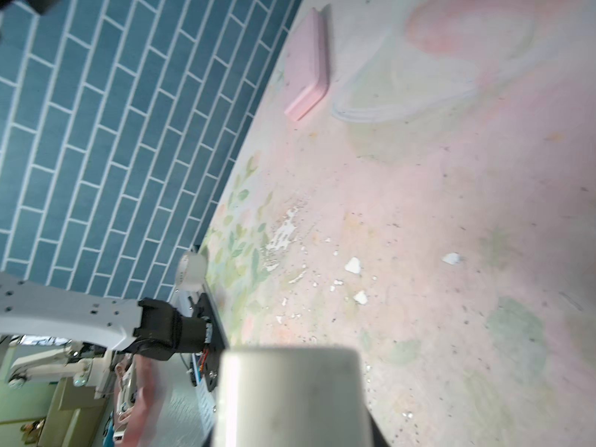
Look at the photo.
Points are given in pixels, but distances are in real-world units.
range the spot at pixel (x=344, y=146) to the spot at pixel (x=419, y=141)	11 centimetres.
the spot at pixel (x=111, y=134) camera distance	56 centimetres.
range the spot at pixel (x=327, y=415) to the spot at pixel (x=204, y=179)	71 centimetres.
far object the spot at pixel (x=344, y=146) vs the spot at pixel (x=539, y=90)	The spot at pixel (x=344, y=146).
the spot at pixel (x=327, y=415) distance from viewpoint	6 centimetres.
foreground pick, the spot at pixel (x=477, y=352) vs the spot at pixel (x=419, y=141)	The spot at pixel (x=477, y=352).
